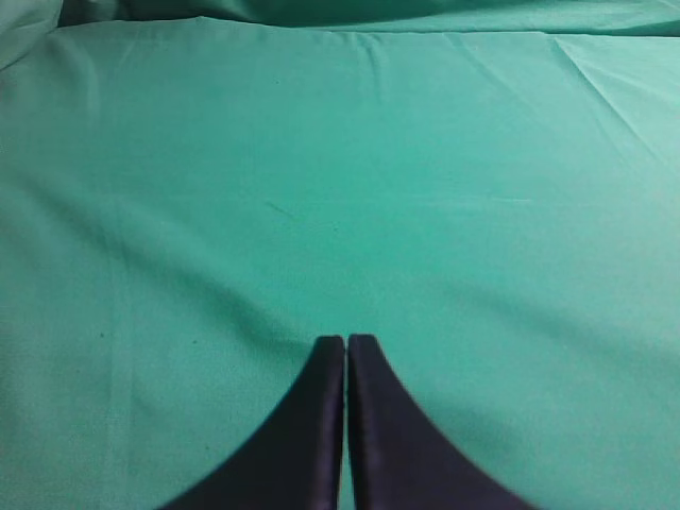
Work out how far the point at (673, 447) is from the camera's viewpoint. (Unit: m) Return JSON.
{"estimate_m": 0.235}
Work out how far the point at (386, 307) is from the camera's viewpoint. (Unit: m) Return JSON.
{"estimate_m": 0.283}
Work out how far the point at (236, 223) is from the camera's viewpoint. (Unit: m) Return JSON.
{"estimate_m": 0.325}
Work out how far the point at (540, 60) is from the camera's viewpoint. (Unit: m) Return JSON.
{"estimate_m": 0.507}
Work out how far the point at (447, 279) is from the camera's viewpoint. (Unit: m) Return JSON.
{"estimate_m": 0.298}
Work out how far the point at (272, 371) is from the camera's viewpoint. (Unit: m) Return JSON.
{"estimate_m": 0.251}
